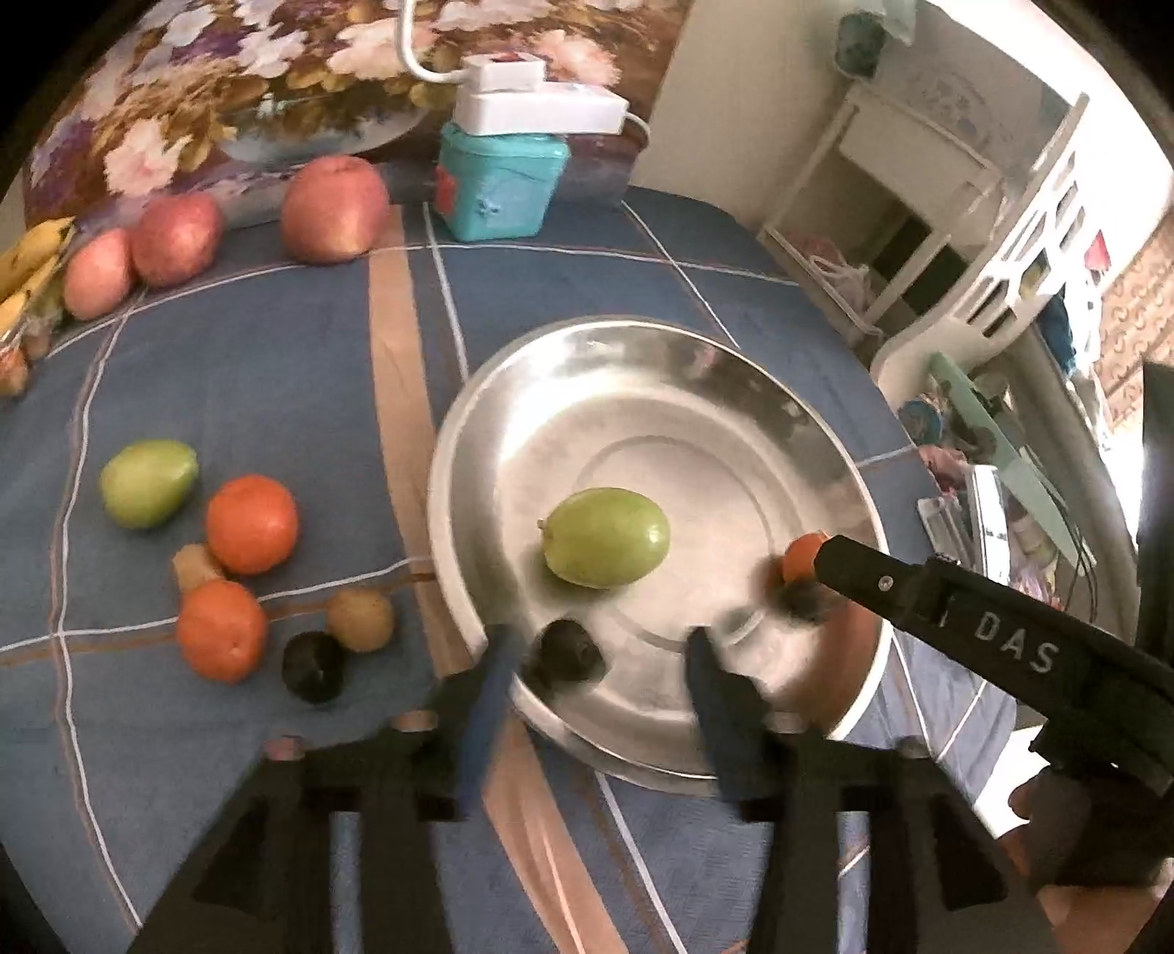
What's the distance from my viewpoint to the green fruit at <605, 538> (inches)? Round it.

6 inches

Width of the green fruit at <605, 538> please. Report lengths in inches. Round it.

2 inches

